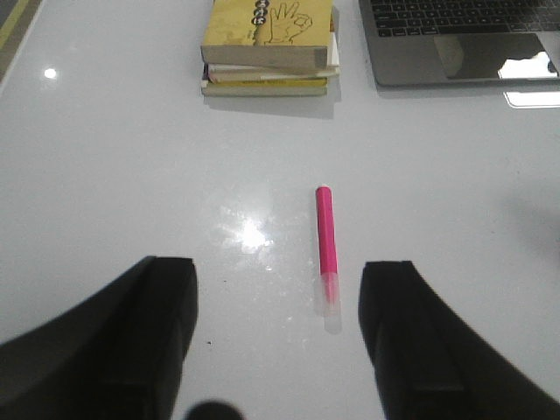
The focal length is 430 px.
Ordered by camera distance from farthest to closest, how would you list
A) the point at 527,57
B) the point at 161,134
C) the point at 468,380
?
1. the point at 527,57
2. the point at 161,134
3. the point at 468,380

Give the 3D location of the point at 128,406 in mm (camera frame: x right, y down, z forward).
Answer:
(-27, 38, 76)

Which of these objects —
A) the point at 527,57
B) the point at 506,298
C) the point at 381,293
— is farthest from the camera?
the point at 527,57

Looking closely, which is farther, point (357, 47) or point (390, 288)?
point (357, 47)

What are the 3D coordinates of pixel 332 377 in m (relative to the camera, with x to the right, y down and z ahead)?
(0.041, 0.148, 0.343)

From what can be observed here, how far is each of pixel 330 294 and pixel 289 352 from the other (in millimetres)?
61

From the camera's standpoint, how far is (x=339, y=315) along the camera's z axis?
0.37 metres

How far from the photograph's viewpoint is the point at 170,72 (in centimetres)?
56.0

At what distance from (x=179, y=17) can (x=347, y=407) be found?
549 mm

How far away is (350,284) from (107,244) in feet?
0.77

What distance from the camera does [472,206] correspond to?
43.1cm

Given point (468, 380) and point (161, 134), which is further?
point (161, 134)

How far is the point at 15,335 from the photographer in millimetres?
366

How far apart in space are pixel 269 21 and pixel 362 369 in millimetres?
386

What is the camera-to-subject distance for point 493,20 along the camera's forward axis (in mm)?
591

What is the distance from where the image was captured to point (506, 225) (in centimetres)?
41.8

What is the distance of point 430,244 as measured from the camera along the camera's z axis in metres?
0.41

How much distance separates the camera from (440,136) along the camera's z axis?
485 millimetres

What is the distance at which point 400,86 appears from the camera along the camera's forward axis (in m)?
0.53

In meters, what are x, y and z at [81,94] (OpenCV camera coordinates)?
(-0.248, -0.120, 0.539)

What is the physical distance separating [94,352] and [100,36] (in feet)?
2.05

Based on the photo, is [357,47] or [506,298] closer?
[506,298]

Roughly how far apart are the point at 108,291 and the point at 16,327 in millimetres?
350
